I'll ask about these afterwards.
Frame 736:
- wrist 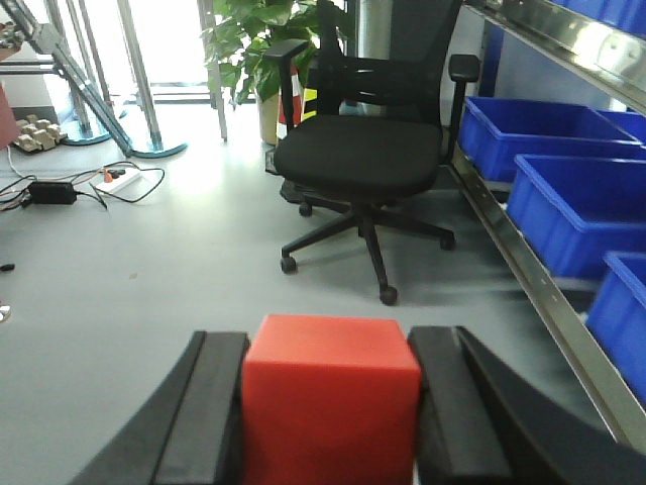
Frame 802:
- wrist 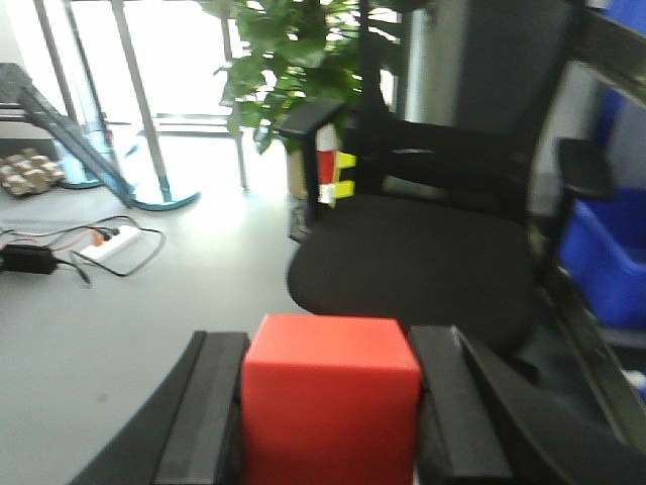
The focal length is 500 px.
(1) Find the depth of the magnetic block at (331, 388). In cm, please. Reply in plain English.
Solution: The depth at the magnetic block at (331, 388) is 8.8 cm.
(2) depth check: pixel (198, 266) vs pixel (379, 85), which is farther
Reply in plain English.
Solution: Comparing pixel (198, 266) with pixel (379, 85), the object at greater depth is pixel (198, 266).
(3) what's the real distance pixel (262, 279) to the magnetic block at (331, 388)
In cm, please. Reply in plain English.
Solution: The vector from pixel (262, 279) to the magnetic block at (331, 388) has a length of 161.0 cm.
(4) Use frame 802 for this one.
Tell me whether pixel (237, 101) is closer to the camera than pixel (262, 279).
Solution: No.
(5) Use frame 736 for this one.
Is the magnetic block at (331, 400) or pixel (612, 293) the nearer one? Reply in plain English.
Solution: Of the magnetic block at (331, 400) and pixel (612, 293), nearest the camera position is the magnetic block at (331, 400).
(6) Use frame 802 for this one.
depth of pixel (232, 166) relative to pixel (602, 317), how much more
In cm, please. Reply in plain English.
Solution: Relative to pixel (602, 317), pixel (232, 166) is further back by 142.3 cm.
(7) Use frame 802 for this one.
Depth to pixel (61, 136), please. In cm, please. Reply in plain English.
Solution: The camera is separated from pixel (61, 136) by 159.9 cm.
